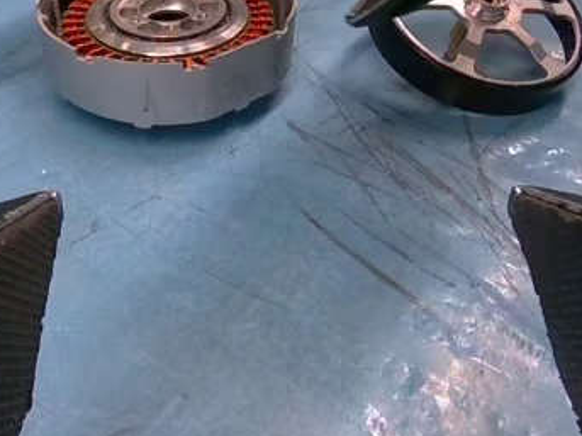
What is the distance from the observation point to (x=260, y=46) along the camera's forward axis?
21.4 cm

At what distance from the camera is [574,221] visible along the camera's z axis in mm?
90

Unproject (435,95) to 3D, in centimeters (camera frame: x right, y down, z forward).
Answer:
(5.1, -4.4, 24.3)

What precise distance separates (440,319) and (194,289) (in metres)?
0.06

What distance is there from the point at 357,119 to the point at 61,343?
4.97 inches

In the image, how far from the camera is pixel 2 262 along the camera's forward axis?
0.259ft

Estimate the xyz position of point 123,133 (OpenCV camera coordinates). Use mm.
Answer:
(-57, -29, 222)

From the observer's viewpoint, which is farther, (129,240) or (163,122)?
(163,122)

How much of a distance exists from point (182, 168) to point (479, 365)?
0.10 m

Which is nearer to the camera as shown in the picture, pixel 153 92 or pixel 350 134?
pixel 153 92

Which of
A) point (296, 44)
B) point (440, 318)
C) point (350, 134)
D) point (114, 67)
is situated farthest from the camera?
point (296, 44)

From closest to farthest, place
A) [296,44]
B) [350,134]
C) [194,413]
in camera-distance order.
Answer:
[194,413] < [350,134] < [296,44]

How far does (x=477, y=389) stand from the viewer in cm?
16.3

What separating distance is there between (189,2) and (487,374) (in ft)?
0.52

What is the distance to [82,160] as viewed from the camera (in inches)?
8.27

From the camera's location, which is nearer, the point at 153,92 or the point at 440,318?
the point at 440,318

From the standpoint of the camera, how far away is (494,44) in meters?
0.26

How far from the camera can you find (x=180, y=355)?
0.533 ft

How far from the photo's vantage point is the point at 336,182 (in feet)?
0.69

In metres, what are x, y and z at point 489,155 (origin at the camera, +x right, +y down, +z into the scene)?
(0.065, -0.021, 0.227)

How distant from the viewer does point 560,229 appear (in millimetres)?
93

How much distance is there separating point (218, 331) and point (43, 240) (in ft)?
0.26

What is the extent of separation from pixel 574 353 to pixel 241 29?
0.553 feet
